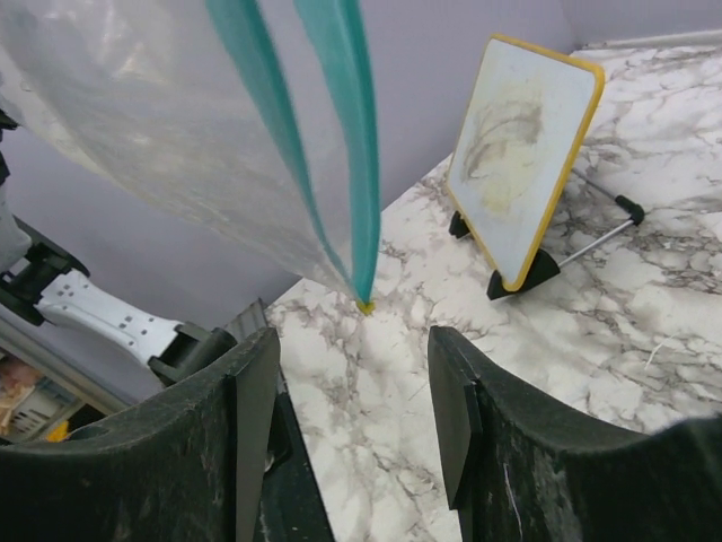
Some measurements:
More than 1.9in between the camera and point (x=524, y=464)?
yes
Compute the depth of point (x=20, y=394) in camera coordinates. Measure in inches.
~83.8in
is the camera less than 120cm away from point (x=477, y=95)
yes
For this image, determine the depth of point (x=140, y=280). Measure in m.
~0.794m
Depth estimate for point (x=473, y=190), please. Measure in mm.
~599mm
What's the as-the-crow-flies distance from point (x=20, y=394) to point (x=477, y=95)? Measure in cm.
~233.3cm
